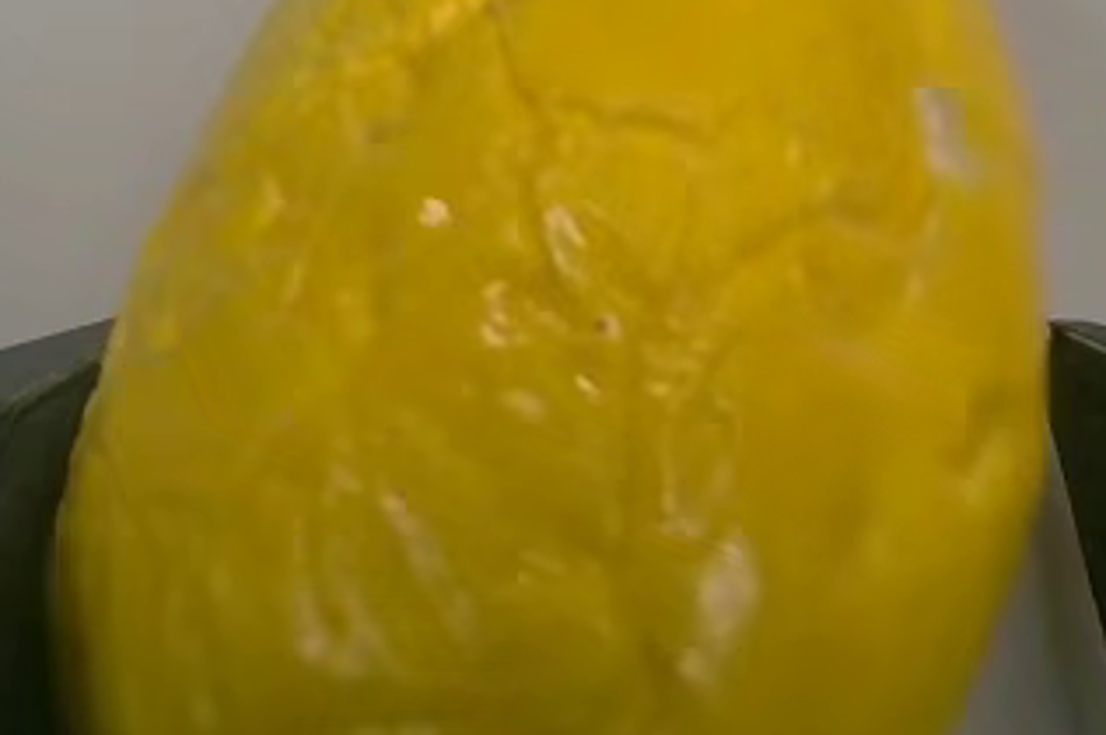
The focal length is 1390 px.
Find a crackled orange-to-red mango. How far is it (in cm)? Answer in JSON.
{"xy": [561, 456], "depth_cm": 6.0}
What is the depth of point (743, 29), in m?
0.069
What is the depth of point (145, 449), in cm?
6.7
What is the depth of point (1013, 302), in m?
0.074
